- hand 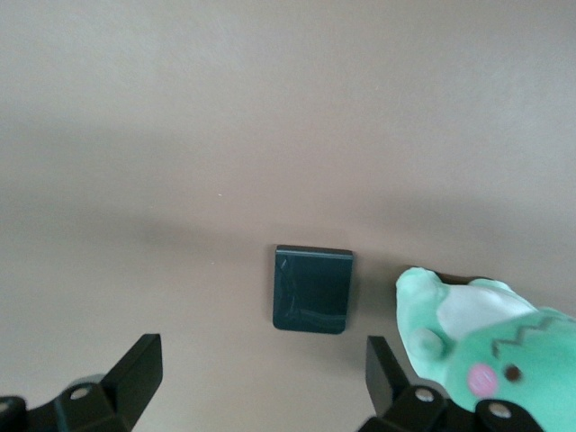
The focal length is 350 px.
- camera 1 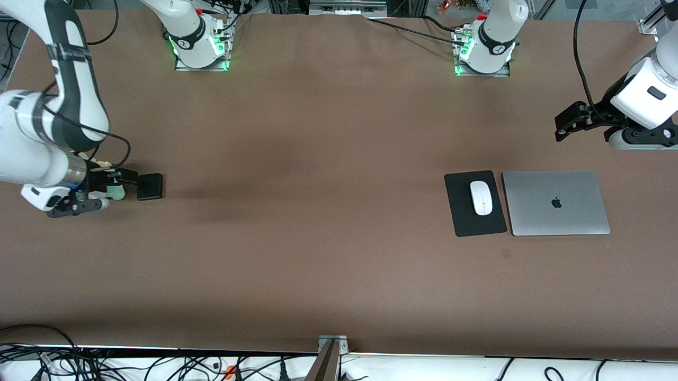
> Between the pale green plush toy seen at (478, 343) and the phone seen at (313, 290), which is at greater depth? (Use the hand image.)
the phone
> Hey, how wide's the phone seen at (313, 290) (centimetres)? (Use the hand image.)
7.2 centimeters
